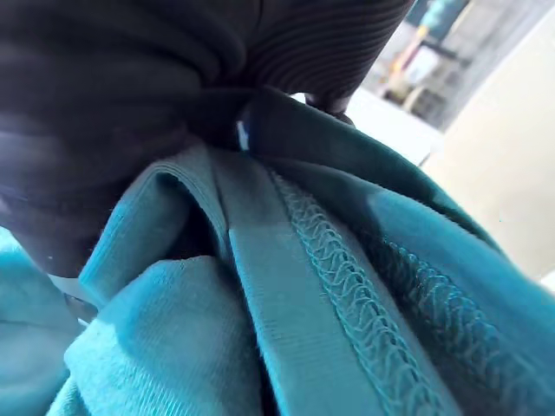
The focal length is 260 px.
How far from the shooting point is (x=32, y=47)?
2.8 centimetres

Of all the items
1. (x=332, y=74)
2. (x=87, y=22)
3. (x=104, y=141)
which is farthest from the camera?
(x=332, y=74)

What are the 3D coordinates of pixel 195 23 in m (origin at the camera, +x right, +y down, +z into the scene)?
(-0.010, -0.027, 0.037)

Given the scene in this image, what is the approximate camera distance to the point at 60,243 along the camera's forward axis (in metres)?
0.06

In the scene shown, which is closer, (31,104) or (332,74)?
(31,104)

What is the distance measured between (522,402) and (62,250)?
0.09 m

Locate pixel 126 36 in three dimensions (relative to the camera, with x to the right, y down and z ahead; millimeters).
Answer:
(-17, -22, 31)

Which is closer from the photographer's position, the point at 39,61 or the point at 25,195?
the point at 39,61

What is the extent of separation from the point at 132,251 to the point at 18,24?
0.04 meters

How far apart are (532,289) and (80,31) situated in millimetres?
65

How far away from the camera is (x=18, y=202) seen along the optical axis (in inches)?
2.08

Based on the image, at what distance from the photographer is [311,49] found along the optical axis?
0.06 metres

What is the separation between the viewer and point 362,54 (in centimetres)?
6.3

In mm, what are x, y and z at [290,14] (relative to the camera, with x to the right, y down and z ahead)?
(4, -45, 58)

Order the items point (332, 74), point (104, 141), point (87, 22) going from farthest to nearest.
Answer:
point (332, 74) → point (104, 141) → point (87, 22)

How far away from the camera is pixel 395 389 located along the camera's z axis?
40 mm

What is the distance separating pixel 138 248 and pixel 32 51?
0.04 m

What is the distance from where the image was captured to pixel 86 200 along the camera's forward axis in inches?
2.26

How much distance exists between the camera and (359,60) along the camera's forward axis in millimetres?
65

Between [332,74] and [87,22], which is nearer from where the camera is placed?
[87,22]

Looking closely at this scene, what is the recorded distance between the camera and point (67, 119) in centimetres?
3.9

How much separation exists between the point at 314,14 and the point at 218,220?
0.164 feet
